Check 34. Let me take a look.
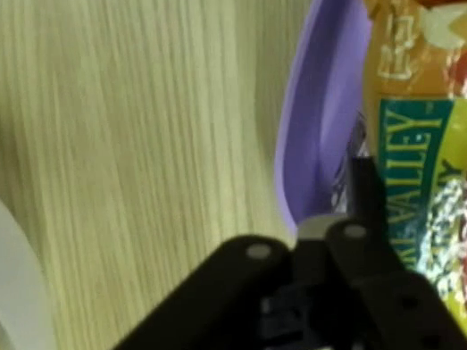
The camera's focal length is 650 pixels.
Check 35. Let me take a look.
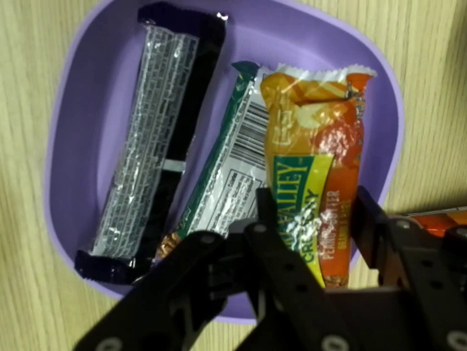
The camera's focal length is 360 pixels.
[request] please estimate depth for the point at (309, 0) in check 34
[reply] 10.0 inches
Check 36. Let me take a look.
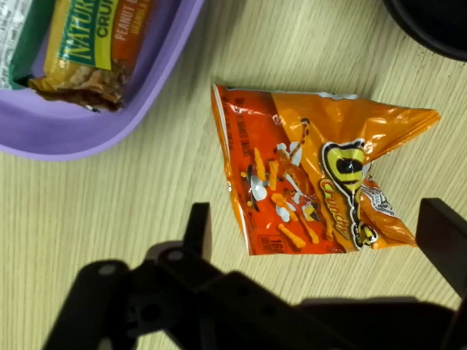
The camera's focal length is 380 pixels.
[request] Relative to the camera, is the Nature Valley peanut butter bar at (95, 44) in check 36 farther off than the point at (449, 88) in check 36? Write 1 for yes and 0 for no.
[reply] 0
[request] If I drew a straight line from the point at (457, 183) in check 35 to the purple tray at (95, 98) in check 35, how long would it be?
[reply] 9.4 inches
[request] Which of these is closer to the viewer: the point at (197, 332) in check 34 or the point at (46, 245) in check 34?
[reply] the point at (197, 332) in check 34
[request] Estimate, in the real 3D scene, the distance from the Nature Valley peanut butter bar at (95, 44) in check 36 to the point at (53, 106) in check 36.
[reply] 2.6 inches
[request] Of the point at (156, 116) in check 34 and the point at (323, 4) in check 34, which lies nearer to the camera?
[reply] the point at (323, 4) in check 34
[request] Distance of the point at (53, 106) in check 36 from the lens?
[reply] 9.1 inches
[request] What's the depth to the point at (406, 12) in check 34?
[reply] 5.3 inches
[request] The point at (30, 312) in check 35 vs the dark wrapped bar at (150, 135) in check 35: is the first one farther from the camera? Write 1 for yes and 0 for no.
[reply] 1
